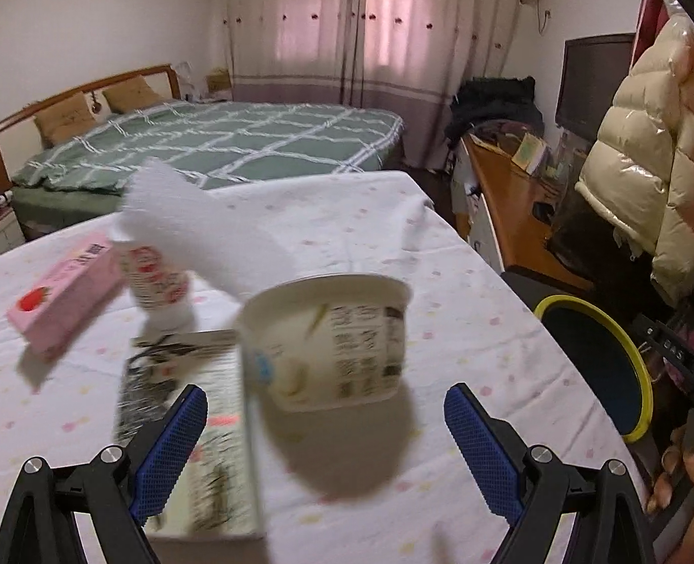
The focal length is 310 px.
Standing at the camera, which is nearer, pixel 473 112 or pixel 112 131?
pixel 112 131

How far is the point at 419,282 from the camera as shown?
0.913 feet

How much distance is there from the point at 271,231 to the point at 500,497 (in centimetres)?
29.4

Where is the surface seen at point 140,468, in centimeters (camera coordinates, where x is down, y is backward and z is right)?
(4.7, -5.6, -5.2)

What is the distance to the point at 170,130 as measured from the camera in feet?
4.831

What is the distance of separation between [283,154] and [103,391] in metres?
1.055

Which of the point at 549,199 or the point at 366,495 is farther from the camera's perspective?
the point at 549,199

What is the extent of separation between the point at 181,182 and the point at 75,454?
0.614 ft

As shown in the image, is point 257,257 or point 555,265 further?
point 555,265

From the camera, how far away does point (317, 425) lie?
16.7 cm

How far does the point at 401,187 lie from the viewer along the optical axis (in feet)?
1.292

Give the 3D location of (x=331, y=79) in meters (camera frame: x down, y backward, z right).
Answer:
(-1.951, -2.548, -0.107)

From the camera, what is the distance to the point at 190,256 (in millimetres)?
145

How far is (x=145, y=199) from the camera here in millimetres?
132

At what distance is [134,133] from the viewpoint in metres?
1.481

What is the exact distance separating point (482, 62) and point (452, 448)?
320.8 cm

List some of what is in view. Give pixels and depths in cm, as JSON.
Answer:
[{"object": "paperback", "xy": [227, 462], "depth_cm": 11.6}, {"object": "white paper tub", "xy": [330, 341], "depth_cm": 12.7}, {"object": "dotted tablecloth", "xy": [452, 295], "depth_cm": 26.9}, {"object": "green checked bed", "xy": [223, 138], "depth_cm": 126.2}, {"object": "pink strawberry carton", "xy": [63, 295], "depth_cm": 16.9}, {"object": "white cup", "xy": [155, 285], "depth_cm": 17.2}]

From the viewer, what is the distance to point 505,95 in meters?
1.947
